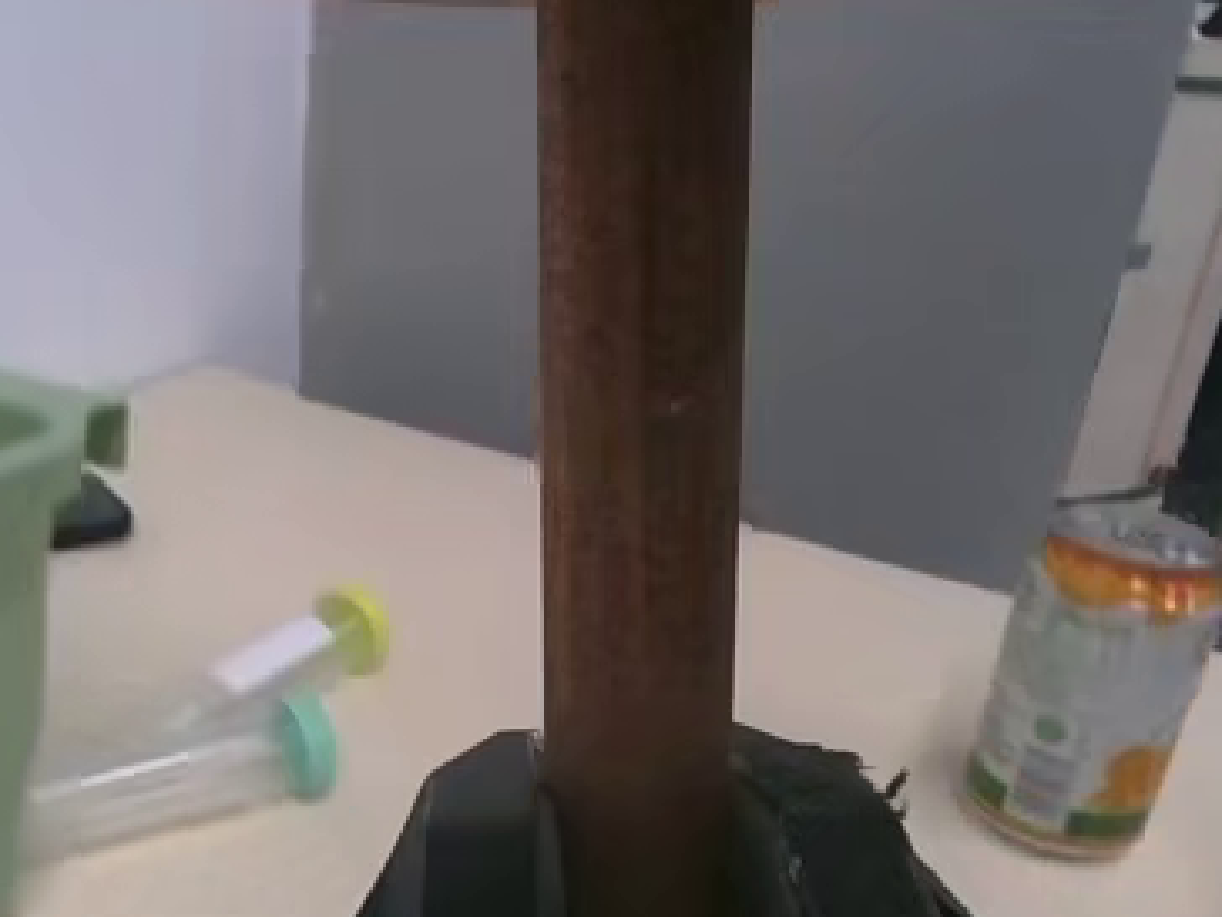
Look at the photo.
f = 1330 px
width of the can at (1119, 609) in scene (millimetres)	56
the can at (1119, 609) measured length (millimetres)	110
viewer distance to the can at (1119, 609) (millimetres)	383
